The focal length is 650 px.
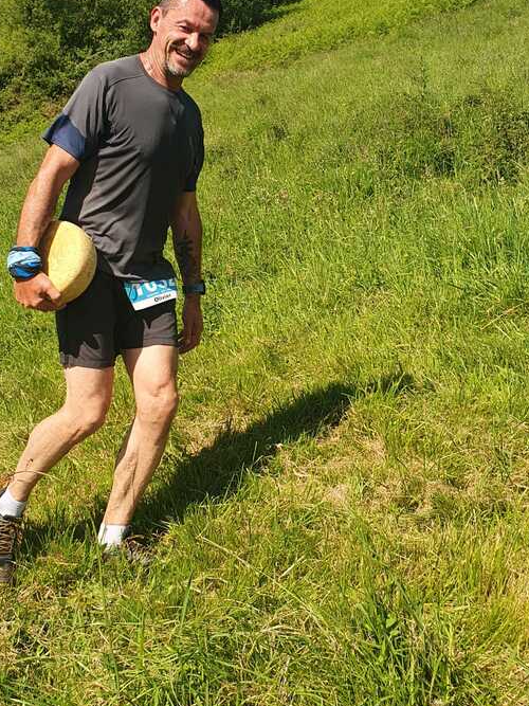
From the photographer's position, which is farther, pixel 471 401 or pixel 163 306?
pixel 471 401

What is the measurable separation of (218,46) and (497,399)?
24.5 metres

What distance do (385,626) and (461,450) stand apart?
1122 mm

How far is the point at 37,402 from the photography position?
410 cm

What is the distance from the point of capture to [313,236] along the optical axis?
5.44m

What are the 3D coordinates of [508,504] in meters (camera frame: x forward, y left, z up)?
(2.63, -0.89, -0.55)

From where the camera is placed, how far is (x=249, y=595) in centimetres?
226

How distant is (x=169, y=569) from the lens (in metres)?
2.42

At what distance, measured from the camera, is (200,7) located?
2.35m

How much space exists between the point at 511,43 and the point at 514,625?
10.6m

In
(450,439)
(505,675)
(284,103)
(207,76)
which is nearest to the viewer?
(505,675)

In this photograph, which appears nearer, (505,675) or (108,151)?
(505,675)

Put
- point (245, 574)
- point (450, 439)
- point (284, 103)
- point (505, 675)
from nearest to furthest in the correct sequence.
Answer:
point (505, 675) → point (245, 574) → point (450, 439) → point (284, 103)

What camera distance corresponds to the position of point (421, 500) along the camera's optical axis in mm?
2741

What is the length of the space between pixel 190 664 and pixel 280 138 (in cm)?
744

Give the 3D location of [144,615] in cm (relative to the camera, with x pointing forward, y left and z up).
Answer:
(218, 40, -84)

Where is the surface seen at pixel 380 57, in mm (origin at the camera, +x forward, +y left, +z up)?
(13088, -2364, 6059)

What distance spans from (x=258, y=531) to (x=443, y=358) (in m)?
1.52

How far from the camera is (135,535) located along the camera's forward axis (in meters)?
2.76

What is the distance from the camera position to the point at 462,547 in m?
2.42

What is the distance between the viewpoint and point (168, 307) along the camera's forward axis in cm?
262

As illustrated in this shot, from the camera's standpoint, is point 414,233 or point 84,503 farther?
point 414,233

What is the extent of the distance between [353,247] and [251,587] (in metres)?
3.23
